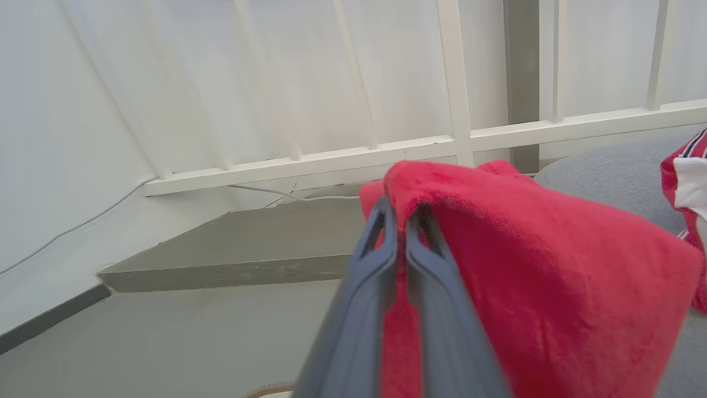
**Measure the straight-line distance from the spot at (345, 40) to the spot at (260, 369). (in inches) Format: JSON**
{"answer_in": 26.4}

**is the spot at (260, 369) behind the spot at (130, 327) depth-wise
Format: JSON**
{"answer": false}

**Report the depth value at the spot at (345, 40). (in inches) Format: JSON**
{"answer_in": 26.9}

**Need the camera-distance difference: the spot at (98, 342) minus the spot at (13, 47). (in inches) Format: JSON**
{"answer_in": 5.5}

